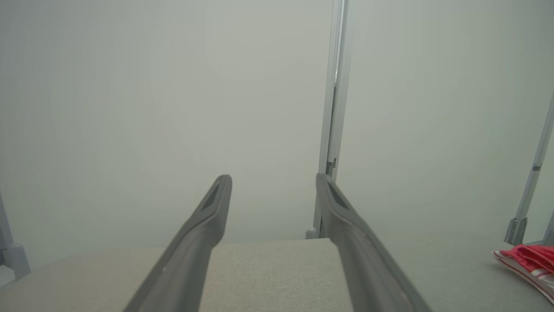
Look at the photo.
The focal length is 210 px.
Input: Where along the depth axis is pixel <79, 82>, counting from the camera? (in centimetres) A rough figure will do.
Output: 54 centimetres
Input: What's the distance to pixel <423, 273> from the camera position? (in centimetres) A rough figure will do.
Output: 36 centimetres
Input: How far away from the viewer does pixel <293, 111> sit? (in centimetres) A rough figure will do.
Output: 67 centimetres
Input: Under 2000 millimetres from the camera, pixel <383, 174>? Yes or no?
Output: yes
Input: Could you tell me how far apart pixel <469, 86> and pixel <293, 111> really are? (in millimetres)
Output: 666 millimetres
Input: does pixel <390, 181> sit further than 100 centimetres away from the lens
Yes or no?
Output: no
